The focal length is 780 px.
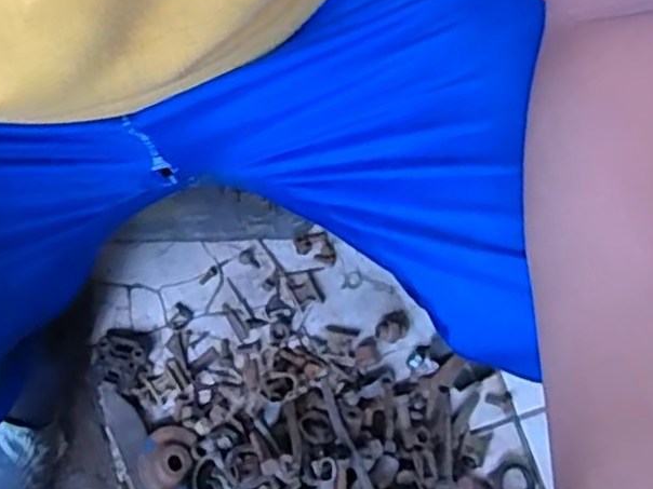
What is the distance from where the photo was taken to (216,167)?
17.62 inches

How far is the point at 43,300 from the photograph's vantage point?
0.45 metres

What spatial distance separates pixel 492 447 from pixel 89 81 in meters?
0.59

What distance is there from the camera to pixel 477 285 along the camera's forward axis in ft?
1.27

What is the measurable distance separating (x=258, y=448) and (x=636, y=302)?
0.55 meters

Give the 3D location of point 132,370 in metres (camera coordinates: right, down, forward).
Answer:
(-0.194, 0.127, 0.775)

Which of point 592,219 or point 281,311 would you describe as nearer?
point 592,219

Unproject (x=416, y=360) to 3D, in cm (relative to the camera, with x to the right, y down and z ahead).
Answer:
(9.1, 11.7, 78.9)

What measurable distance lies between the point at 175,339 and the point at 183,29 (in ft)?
1.77

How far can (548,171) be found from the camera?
299 mm

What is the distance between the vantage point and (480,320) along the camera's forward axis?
1.315 ft

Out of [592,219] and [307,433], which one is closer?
[592,219]

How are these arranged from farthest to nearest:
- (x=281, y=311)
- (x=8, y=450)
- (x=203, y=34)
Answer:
(x=281, y=311), (x=8, y=450), (x=203, y=34)

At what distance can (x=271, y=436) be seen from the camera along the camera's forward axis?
0.75 metres

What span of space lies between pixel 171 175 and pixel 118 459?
1.395ft

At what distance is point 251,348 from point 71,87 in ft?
1.66

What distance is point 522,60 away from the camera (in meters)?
0.36

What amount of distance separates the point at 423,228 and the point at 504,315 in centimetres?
5.9

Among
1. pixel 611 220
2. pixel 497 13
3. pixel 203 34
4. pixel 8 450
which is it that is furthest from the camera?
pixel 8 450

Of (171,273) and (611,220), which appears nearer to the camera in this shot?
(611,220)

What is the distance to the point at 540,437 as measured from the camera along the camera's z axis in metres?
0.78

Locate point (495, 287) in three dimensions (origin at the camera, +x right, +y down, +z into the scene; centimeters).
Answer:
(8.2, 2.1, 37.9)

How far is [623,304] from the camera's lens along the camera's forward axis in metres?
0.26
